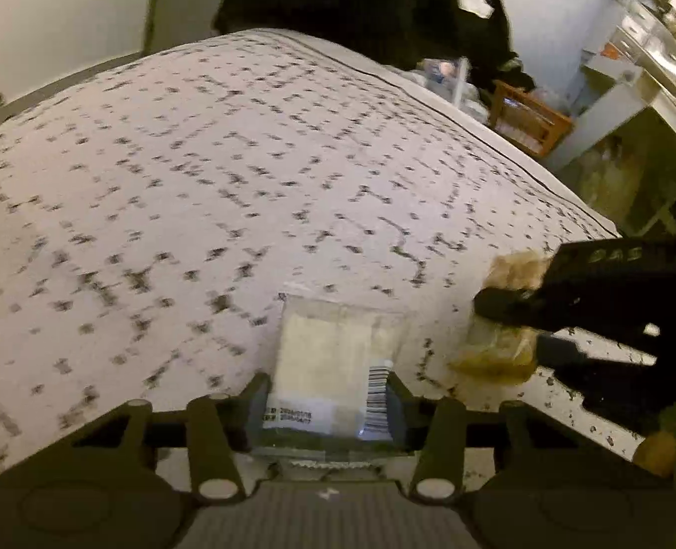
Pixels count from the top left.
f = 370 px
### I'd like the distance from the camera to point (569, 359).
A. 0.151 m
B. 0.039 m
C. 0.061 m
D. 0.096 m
A. 0.151 m

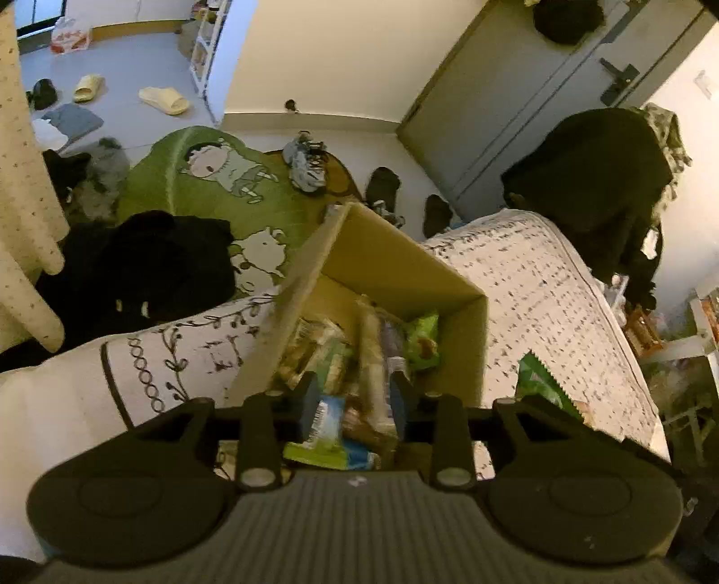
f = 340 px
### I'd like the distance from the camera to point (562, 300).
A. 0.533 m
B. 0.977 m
A. 0.533 m

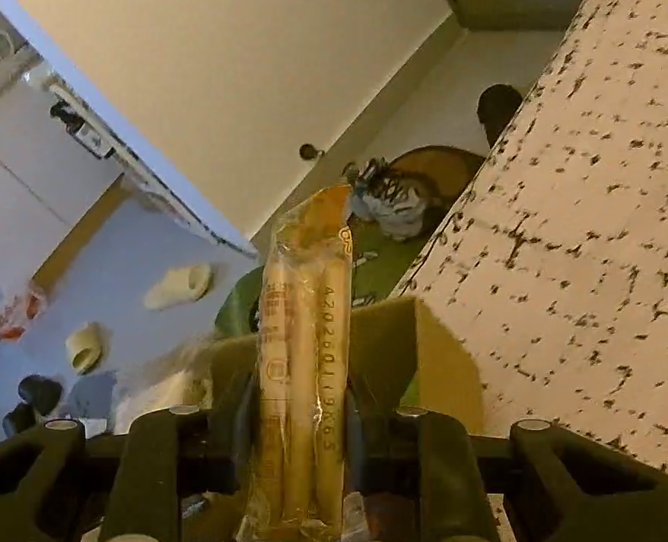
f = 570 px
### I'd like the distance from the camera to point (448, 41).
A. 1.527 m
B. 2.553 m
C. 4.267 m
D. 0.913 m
A. 1.527 m

